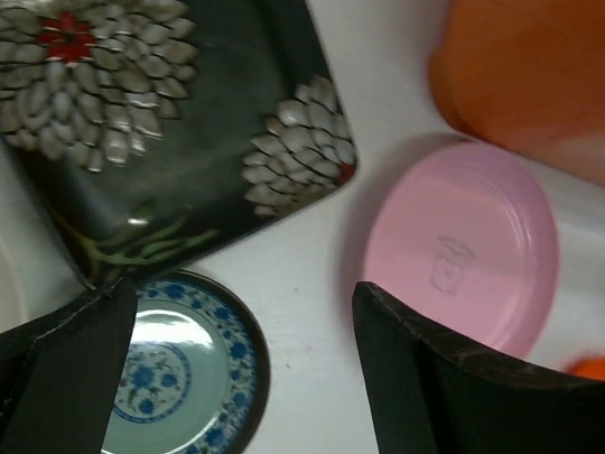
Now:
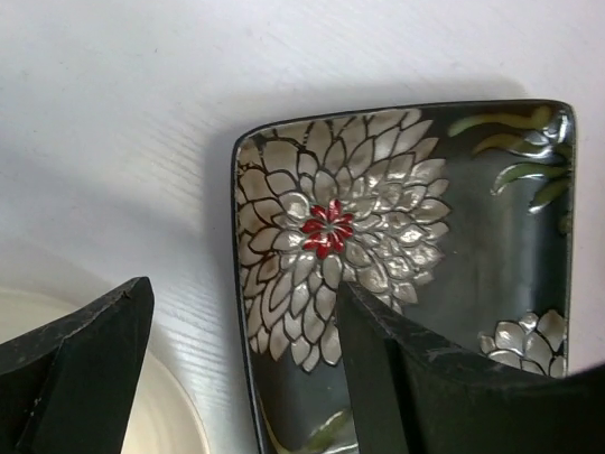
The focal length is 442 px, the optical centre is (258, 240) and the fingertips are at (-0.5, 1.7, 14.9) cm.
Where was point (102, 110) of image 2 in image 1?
out of view
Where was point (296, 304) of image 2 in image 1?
[60, 111]
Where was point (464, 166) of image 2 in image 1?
out of view
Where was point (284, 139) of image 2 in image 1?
out of view
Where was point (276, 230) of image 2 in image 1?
[11, 44]
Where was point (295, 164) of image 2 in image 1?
out of view
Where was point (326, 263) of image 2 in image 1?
[79, 72]
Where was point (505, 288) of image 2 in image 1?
[271, 69]
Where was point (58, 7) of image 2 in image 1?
out of view
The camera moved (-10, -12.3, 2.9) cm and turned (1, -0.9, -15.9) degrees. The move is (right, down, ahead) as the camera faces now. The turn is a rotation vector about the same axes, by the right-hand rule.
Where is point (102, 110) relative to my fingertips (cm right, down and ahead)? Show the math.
Same point in image 1: out of view, so can't triangulate
Estimated depth ≈ 18.1 cm
Right of the camera = (x - centre x) · depth / focal length = (102 - 258) · 18.1 / 442 = -6.4 cm
Down from the camera = (y - centre y) · depth / focal length = (110 - 240) · 18.1 / 442 = -5.3 cm
Offset = (right, down, depth) - fingertips = (-6.4, -5.3, 18.1) - (-0.5, 1.7, 14.9) = (-5.9, -7.0, 3.2) cm
Between the fingers? no
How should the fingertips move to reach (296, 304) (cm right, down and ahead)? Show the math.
Same point in image 1: (60, 111)
Lens distortion: small
Corrected for the turn = (60, 111) rotated by (-1, 0.9, 15.9) degrees = (111, 72)
Parallax in y = 72 - 304 = -232 px
Pixels from centre = 72 - 240 = -168 px
Depth = (focal length · move down - pixels from centre · move ahead) / parallax = (442 · (-12.3) - (-168) · 2.9) / (-232) = (-5436.6 - (-487.2)) / (-232) = -4949.4 / (-232) = 21.3 cm
Right of the camera = (x - centre x) · depth / focal length = (296 - 258) · 21.3 / 442 = 1.8 cm
Down from the camera = (y - centre y) · depth / focal length = (304 - 240) · 21.3 / 442 = 3.1 cm
Offset = (right, down, depth) - fingertips = (1.8, 3.1, 21.3) - (-0.5, 1.7, 14.9) = (2.3, 1.4, 6.4) cm
Between the fingers? no
